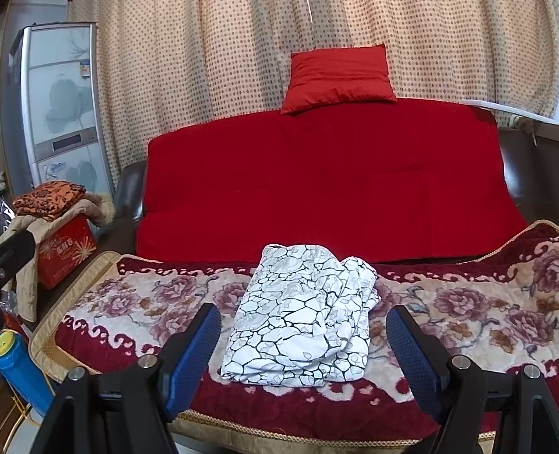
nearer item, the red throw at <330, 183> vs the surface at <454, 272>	the surface at <454, 272>
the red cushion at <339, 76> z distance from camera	887mm
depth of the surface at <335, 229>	788mm
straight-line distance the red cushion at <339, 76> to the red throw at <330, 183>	443mm
